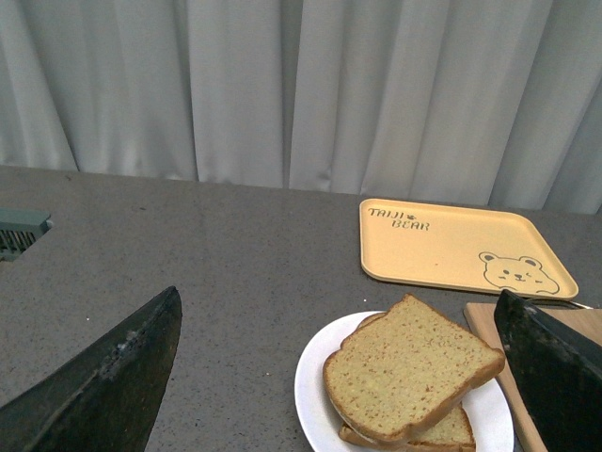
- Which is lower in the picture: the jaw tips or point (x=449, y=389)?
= point (x=449, y=389)
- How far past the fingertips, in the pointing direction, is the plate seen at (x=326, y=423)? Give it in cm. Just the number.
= 12.4
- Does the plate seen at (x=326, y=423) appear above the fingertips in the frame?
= no
